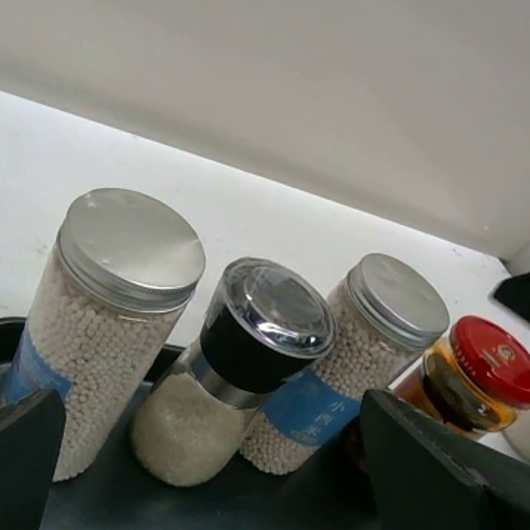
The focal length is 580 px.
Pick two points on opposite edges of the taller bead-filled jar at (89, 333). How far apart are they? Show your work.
True size ≈ 5.6 cm
Edge pixels: (31, 304), (151, 364)
Apparent size = √((151 - 31)² + (364 - 304)²) = 134 px
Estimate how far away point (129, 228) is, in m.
0.226
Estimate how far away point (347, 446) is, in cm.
40.1
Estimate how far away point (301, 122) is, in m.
0.653
